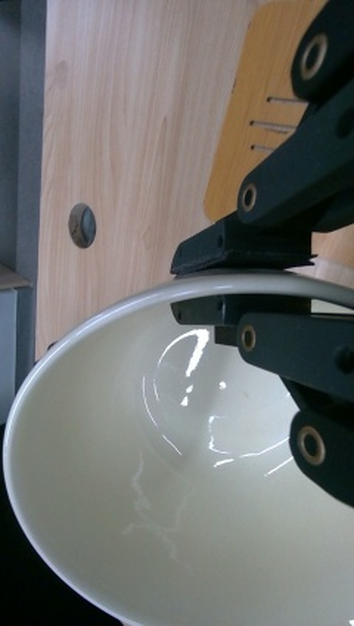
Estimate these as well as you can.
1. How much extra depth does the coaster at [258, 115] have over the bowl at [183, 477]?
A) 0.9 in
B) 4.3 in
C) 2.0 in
C) 2.0 in
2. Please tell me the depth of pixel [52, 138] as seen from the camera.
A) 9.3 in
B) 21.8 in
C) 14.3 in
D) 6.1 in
C) 14.3 in
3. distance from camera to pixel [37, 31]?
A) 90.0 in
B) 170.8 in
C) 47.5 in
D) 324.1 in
C) 47.5 in
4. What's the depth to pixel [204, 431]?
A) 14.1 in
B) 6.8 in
B) 6.8 in
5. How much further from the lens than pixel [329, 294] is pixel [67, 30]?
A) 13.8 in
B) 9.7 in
B) 9.7 in
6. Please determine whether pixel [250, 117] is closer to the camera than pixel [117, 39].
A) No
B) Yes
B) Yes
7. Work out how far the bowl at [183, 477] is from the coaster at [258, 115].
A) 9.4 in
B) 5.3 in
A) 9.4 in
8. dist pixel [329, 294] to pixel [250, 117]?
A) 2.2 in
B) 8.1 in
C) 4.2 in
B) 8.1 in
